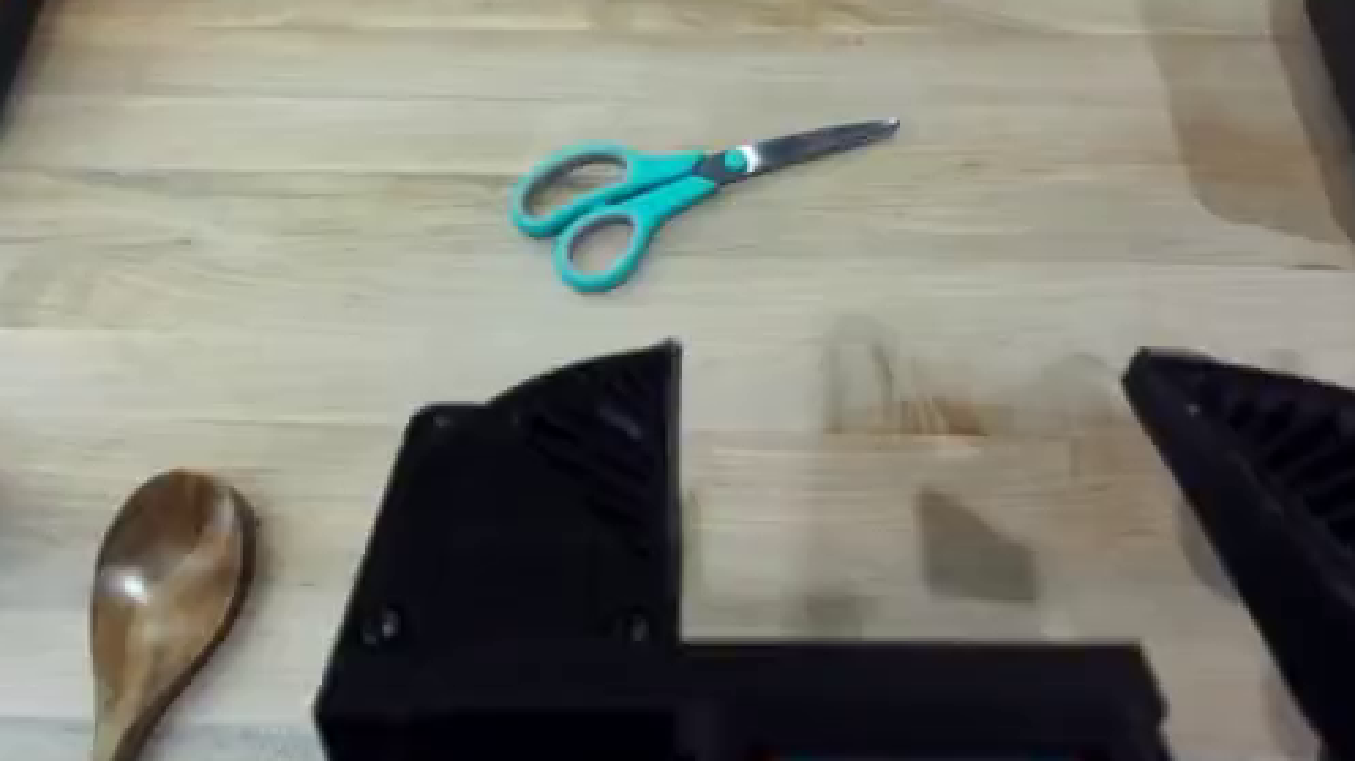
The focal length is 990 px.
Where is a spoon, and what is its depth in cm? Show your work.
Pixel: (181, 538)
Edges: (90, 616), (228, 631)
Apparent size = √((228 - 90)² + (631 - 616)²) = 139 px
Real size ≈ 6.3 cm
Depth = focal length × real size / apparent size = 990 × 6.3 / 139 = 44.9 cm
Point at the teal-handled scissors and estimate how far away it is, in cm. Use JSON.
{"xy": [666, 184], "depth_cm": 52.1}
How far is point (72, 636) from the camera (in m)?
0.460
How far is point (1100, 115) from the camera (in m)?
0.537
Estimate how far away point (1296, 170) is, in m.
0.522
